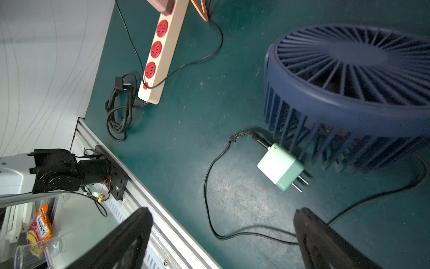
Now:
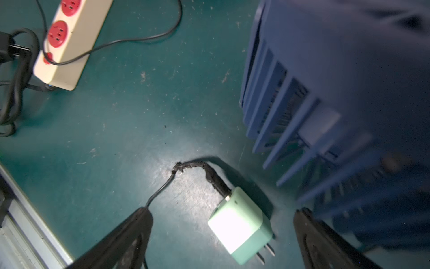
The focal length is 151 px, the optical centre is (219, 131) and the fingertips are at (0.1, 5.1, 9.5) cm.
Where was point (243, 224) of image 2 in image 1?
[281, 162]
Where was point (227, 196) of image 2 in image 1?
[268, 147]
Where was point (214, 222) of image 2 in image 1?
[261, 164]
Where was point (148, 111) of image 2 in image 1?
[207, 106]
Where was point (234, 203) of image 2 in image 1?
[274, 149]
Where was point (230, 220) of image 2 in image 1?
[272, 160]
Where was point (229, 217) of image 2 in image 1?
[271, 159]
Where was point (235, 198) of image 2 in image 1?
[274, 146]
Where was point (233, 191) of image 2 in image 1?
[272, 144]
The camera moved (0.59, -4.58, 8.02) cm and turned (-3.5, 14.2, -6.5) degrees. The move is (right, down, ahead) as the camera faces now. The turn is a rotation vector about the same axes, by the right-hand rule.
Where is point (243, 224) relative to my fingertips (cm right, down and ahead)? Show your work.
Same point in image 1: (281, 162)
Lens distortion: small
Without the rotation = (281, 162) rotated by (3.5, -14.2, 6.5) degrees = (237, 155)
Disparity in y = 155 − 224 = -69 px
Pixels from centre = 155 − 131 = 24 px
Depth = (focal length × move down − pixels from centre × move ahead) ÷ disparity = (151 × (-4.58) − 24 × 8.02) ÷ (-69) = (-691.58 − 192.48) ÷ (-69) = -884.06 ÷ (-69) = 12.8 cm
Right of the camera ≈ 2.1 cm
Down from the camera ≈ 7.3 cm
Offset = (right, down, depth) − fingertips = (2.1, 7.3, 12.8) − (0.1, 5.1, 9.5) = (2.0, 2.2, 3.3) cm
Would the fingertips close on that exact spot? no
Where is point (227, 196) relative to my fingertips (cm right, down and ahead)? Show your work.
Same point in image 1: (268, 147)
Lens distortion: small
Without the rotation = (268, 147) rotated by (3.5, -14.2, 6.5) degrees = (227, 140)
Disparity in y = 140 − 196 = -56 px
Pixels from centre = 140 − 131 = 9 px
Depth = (focal length × move down − pixels from centre × move ahead) ÷ disparity = (151 × (-4.58) − 9 × 8.02) ÷ (-56) = (-691.58 − 72.18) ÷ (-56) = -763.76 ÷ (-56) = 13.6 cm
Right of the camera ≈ 0.8 cm
Down from the camera ≈ 5.5 cm
Offset = (right, down, depth) − fingertips = (0.8, 5.5, 13.6) − (0.1, 5.1, 9.5) = (0.7, 0.4, 4.1) cm
Would the fingertips close on that exact spot? no
